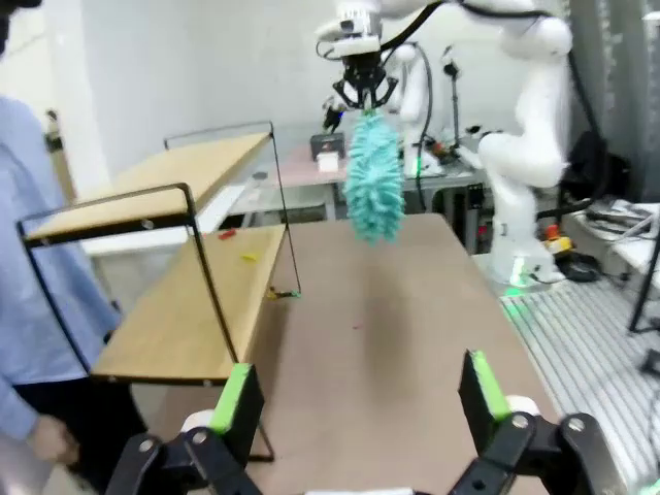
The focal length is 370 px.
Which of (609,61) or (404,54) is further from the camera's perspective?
(609,61)

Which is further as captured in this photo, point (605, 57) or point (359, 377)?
point (605, 57)

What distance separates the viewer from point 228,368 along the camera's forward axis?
1.191 feet

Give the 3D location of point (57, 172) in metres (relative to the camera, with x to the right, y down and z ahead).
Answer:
(-1.648, -0.484, 1.795)

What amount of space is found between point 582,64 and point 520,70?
86.7 centimetres

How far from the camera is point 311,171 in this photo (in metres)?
2.01

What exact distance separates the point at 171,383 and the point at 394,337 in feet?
1.27

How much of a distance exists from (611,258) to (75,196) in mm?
2620

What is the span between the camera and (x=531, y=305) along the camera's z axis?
33.94 inches

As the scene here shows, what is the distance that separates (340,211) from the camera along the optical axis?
231.8 cm

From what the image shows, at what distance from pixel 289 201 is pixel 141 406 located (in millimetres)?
1403

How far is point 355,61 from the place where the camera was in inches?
24.47

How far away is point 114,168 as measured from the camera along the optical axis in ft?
5.96

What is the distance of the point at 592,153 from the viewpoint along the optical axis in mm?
2005

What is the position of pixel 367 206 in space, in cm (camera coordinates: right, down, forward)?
(4.3, -5.4, 43.4)

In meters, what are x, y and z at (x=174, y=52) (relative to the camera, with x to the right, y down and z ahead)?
(-1.281, -1.651, 2.584)

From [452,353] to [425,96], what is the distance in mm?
1589

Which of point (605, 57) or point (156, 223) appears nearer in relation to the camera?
point (156, 223)

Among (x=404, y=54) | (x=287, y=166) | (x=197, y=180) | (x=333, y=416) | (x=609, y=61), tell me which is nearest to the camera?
(x=197, y=180)

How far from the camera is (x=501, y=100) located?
10.851 feet

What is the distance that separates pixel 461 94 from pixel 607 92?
5.247ft

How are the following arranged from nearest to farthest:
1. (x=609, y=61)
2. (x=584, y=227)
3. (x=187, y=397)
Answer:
(x=187, y=397) < (x=584, y=227) < (x=609, y=61)

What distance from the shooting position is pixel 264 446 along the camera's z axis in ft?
1.47
